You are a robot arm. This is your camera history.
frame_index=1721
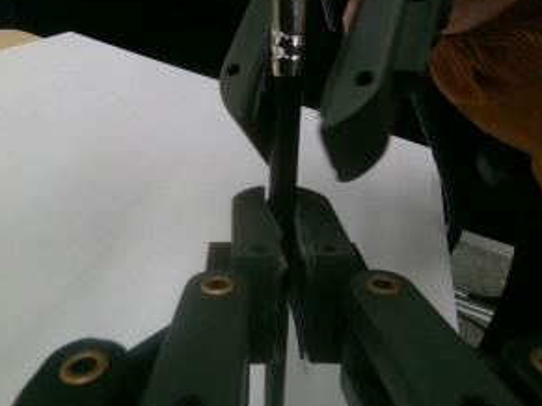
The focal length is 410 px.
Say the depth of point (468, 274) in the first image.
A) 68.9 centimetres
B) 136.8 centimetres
B
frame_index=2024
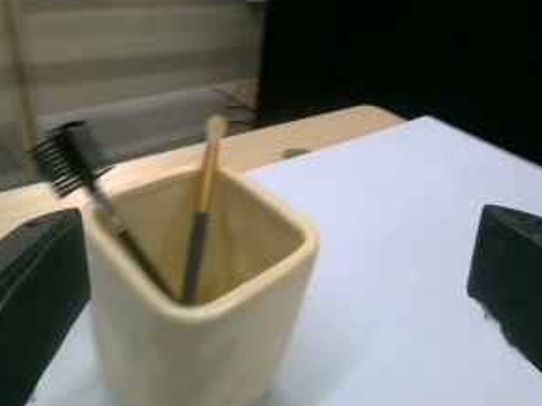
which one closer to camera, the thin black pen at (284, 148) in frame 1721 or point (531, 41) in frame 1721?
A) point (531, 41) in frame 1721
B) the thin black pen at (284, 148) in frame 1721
B
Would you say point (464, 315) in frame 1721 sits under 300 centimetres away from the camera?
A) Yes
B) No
A
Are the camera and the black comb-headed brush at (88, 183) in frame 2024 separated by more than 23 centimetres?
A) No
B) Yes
A
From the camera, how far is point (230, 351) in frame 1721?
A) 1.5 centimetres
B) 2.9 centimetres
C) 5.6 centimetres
C
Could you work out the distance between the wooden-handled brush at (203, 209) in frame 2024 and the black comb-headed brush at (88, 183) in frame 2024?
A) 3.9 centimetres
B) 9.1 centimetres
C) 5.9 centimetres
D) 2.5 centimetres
C
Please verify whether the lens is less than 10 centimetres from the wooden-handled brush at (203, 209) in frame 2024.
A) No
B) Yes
A
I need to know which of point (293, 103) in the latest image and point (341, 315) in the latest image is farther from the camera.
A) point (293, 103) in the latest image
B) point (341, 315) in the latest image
A
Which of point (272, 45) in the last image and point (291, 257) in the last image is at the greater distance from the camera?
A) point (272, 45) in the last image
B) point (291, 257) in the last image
A
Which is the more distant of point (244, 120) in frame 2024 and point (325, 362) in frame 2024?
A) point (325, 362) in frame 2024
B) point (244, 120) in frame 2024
B
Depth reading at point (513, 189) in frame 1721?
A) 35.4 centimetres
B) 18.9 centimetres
A
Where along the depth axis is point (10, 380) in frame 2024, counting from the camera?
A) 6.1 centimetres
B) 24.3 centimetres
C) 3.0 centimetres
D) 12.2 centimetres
A
